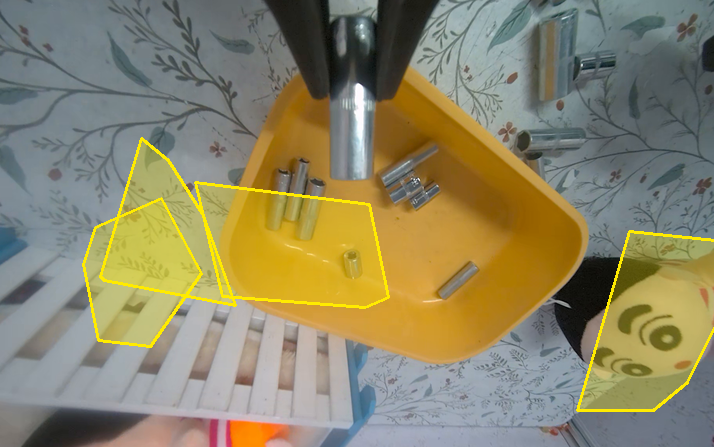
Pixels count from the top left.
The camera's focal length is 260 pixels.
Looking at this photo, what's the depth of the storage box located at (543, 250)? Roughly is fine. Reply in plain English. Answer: Around 22 cm.
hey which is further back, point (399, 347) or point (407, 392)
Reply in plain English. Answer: Point (407, 392), I'd say.
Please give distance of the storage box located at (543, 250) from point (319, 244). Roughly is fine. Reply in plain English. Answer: Roughly 19 cm.
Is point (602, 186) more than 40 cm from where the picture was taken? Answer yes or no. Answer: no
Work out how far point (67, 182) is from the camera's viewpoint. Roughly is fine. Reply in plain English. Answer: Roughly 19 cm from the viewpoint.
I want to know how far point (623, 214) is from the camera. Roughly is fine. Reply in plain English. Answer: Its depth is about 28 cm.
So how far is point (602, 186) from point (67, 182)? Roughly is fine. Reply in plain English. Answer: It comes to 45 cm.
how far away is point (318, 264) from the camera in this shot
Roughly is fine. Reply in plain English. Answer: 24 cm, roughly.
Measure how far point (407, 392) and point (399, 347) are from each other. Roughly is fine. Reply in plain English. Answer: Roughly 22 cm.
